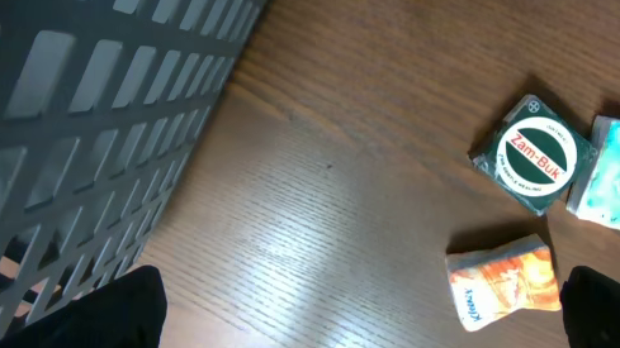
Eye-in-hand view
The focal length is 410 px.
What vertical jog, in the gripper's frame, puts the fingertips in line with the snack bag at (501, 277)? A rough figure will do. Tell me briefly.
It's 0.14 m down in the gripper's frame.

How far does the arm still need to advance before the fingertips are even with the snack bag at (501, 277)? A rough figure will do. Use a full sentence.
In the gripper's forward direction, the gap from the tips to the snack bag at (501, 277) measures 0.15 m.

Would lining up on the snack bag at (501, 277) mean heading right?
yes

